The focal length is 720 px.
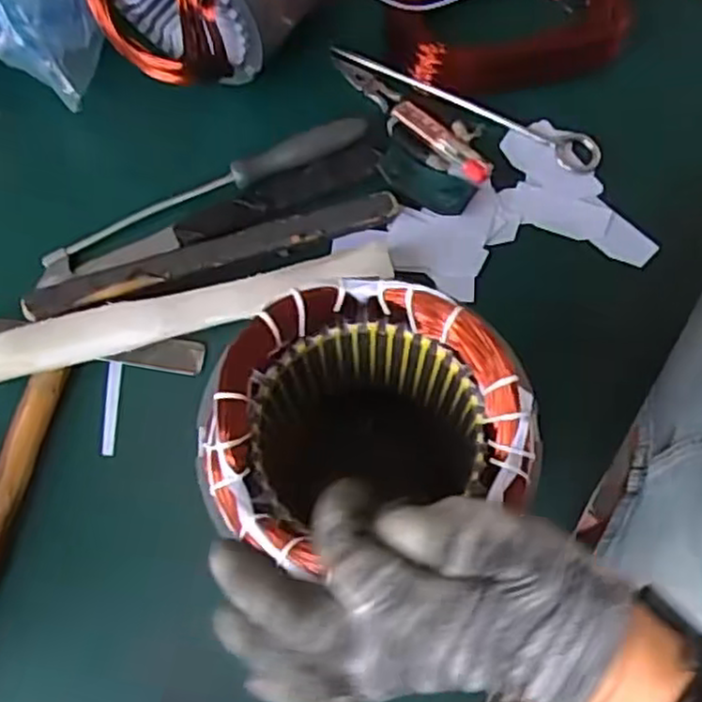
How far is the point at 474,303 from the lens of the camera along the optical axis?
501mm

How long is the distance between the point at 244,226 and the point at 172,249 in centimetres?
5.5

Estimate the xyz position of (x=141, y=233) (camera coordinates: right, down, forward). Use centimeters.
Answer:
(-15.0, -8.4, 51.7)

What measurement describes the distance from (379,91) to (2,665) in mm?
465

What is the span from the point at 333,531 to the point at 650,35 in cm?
45.5

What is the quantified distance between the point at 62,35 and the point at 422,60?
0.267 m

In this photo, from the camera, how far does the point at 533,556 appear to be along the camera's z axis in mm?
254

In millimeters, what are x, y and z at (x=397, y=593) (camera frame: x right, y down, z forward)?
(17, 87, 258)

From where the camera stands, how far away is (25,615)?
0.452m

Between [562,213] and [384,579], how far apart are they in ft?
1.138

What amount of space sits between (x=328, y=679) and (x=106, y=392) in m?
0.284

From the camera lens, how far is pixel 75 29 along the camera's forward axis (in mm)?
533

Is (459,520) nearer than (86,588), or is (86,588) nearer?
(459,520)

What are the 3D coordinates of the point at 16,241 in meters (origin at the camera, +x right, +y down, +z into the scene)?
(-0.358, -0.117, 0.772)

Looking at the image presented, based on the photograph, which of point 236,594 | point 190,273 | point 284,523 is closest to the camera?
point 236,594

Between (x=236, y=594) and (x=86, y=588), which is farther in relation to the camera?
(x=86, y=588)

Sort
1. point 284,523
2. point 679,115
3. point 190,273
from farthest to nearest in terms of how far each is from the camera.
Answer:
point 679,115
point 190,273
point 284,523

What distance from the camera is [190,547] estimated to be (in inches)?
18.97

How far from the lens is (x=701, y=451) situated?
0.461m

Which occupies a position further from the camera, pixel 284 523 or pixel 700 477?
pixel 700 477

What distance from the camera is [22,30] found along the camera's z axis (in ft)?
1.612

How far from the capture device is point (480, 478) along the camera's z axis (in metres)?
0.322

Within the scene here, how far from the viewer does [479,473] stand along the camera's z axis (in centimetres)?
32.4
